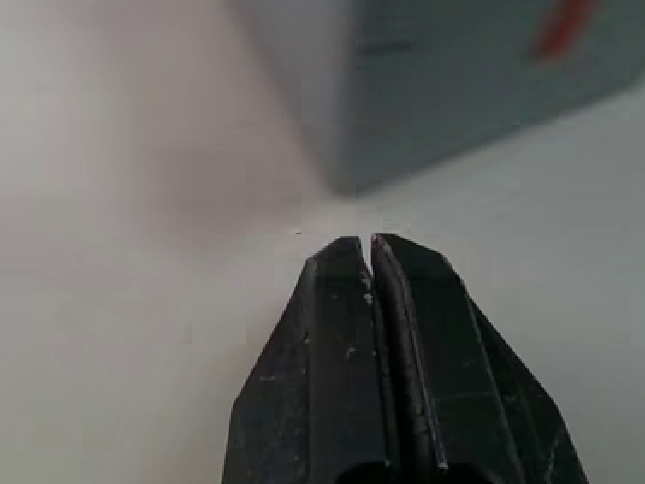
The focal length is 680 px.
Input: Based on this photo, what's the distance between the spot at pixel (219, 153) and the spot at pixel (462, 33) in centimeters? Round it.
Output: 5
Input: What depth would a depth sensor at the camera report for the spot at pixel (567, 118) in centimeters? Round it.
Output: 13
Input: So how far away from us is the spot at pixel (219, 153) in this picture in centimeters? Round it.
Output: 13
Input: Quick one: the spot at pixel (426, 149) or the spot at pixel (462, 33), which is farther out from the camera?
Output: spot at pixel (426, 149)
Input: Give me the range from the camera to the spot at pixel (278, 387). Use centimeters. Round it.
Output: 7
